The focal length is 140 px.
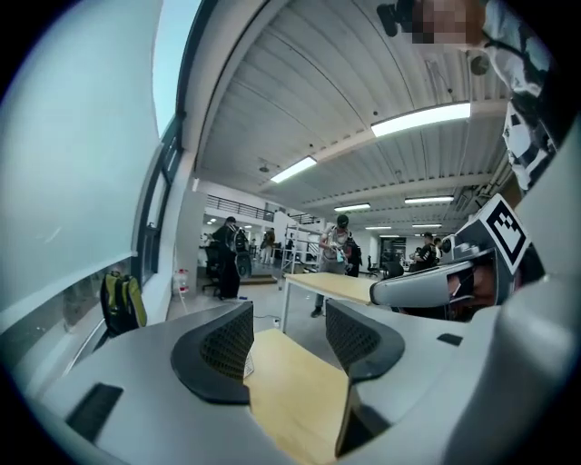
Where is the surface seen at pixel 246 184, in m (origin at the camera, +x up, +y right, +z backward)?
(1.477, -1.214, -3.713)

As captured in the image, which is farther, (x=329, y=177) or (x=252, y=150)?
(x=329, y=177)

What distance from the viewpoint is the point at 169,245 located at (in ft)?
5.78

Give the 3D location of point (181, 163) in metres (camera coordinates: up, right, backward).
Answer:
(1.256, -1.866, -1.859)

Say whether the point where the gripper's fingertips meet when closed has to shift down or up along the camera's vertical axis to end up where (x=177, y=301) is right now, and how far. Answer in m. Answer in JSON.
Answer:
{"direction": "down", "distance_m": 0.933}

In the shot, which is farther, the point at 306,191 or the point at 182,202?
the point at 306,191

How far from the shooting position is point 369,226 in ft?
15.24

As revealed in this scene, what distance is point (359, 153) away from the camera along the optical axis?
2.08m

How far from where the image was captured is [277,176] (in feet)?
8.55

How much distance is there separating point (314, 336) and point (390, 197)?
3.82 metres

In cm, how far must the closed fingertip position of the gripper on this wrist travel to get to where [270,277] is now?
402.7

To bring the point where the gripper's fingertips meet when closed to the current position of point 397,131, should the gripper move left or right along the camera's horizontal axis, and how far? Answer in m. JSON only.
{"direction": "right", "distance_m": 1.228}

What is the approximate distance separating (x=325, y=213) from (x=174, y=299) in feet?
15.64

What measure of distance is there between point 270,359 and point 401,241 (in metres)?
5.68

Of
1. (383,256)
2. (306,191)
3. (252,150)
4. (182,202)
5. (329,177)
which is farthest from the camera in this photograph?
(383,256)

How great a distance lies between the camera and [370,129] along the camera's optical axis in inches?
58.32

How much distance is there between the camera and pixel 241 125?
68.52 inches

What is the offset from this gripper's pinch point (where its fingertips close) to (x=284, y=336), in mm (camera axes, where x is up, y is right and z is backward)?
(-343, -25, -363)

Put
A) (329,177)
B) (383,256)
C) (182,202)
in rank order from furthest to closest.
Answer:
(383,256) > (329,177) > (182,202)

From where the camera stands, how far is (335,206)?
4362 mm

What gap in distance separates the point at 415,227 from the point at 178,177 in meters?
6.79

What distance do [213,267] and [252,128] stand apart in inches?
102.57

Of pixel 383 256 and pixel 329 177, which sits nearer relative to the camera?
pixel 329 177

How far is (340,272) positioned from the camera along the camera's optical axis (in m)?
2.11

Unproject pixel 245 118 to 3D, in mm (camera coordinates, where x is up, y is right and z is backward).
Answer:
(1726, -632, -1599)

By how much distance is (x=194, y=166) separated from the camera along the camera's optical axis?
258.7 centimetres

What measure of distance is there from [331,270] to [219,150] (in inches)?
122.61
